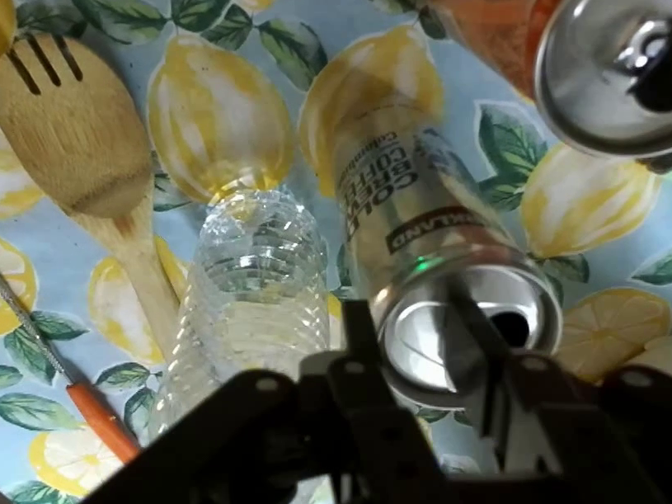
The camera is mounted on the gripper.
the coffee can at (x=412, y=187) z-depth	21 cm
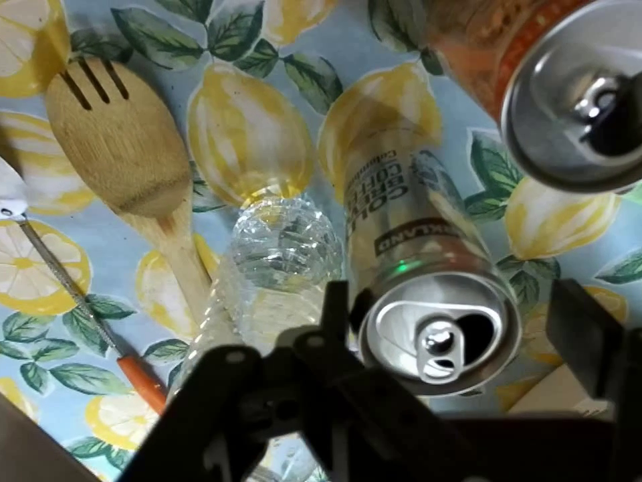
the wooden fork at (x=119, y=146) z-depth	29 cm
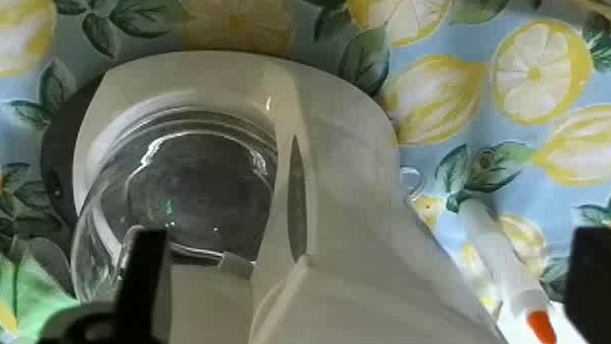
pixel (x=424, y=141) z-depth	57 cm
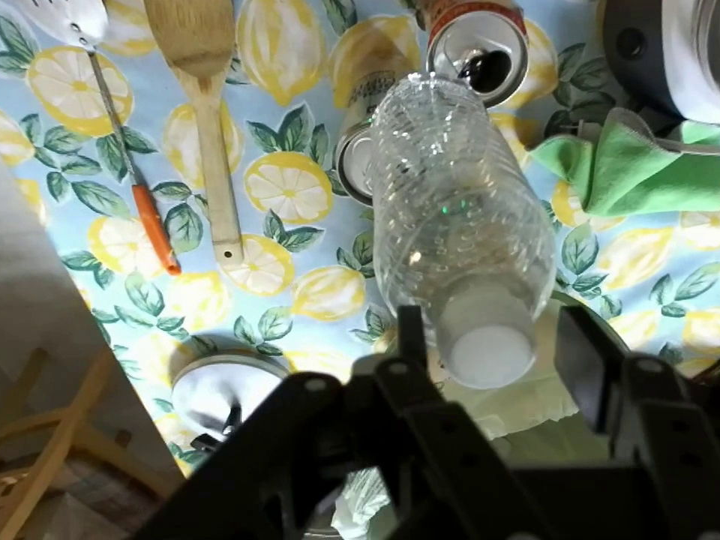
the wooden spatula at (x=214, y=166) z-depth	50 cm
